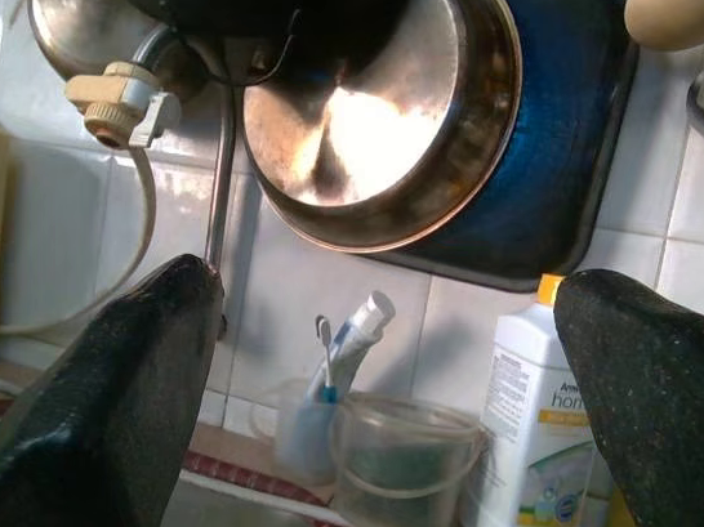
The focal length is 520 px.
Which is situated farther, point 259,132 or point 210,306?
point 259,132

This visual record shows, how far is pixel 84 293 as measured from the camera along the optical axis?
23.31 inches

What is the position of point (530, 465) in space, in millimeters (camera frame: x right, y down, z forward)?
(130, 147, 382)

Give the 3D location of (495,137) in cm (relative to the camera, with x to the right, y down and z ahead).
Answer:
(11.2, -9.9, 40.4)

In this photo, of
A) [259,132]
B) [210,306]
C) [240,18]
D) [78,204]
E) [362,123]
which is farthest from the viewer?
[78,204]

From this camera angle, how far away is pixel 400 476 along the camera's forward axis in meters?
0.388

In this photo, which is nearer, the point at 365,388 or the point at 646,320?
the point at 646,320

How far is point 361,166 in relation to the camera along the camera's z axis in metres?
0.423

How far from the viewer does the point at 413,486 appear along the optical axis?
388 millimetres

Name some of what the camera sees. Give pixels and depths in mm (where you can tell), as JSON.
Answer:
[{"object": "clear tub", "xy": [402, 469]}, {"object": "steel pan", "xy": [370, 108], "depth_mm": 418}, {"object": "toothbrush cup", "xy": [319, 428], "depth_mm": 460}]

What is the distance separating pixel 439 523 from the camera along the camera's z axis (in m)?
0.396

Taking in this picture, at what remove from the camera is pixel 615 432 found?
3.28 inches

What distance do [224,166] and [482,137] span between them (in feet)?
0.831

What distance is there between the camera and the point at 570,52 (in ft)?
1.346

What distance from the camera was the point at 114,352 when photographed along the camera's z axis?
6.3 centimetres

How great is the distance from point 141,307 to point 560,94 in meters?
0.415

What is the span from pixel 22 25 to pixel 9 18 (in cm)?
2.1

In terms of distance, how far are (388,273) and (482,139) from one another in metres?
0.161
